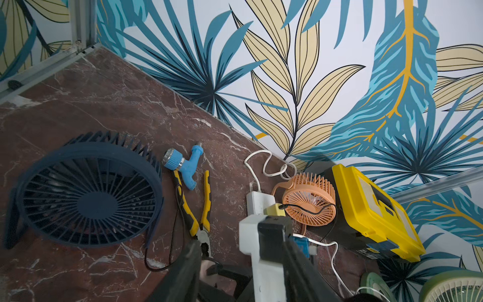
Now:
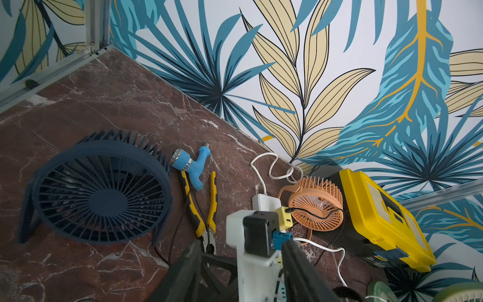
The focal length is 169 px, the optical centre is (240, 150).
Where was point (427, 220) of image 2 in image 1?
[417, 211]
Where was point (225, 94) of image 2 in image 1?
[217, 92]
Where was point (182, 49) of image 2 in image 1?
[172, 47]
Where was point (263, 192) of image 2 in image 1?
[257, 189]
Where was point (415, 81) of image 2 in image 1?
[404, 77]
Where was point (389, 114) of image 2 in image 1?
[379, 109]
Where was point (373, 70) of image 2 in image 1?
[363, 66]
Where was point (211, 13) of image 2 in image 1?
[201, 10]
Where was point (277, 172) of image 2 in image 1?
[271, 169]
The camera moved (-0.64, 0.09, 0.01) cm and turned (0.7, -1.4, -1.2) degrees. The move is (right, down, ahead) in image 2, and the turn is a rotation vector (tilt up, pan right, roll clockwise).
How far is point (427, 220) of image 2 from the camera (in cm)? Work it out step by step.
In image 1: (417, 211)
Lens distortion: small
With the camera's turn undone = (417, 211) rotated by (-0.7, 1.4, 1.2) degrees = (425, 219)
Parallax in x = 425 - 427 = -2 px, too small to triangulate
Depth by eye ≈ 67.4 cm
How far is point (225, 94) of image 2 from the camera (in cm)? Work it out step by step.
In image 1: (217, 92)
Lens distortion: small
With the camera's turn undone = (217, 92) rotated by (-0.7, 1.4, 1.2) degrees = (222, 94)
Parallax in x = 222 - 225 = -3 px, too small to triangulate
Depth by eye ≈ 49.5 cm
